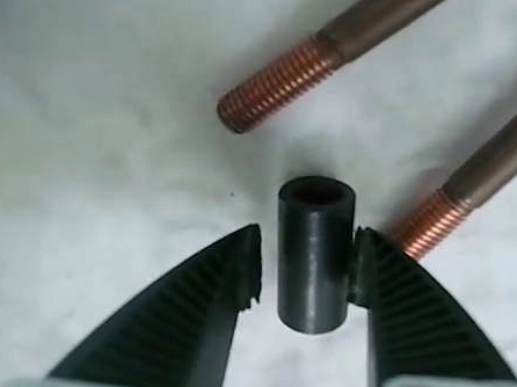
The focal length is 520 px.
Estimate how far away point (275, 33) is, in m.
0.118
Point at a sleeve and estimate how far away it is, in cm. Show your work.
Location: (315, 250)
Opposite edges: (315, 334), (317, 176)
Size in the image = √((317 - 315)² + (334 - 176)²) = 158 px
Physical size ≈ 3.7 cm
Distance = focal length × physical size / size in the image = 520 × 3.7 / 158 = 12.2 cm
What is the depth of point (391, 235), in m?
0.133
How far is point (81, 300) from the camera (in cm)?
14.5
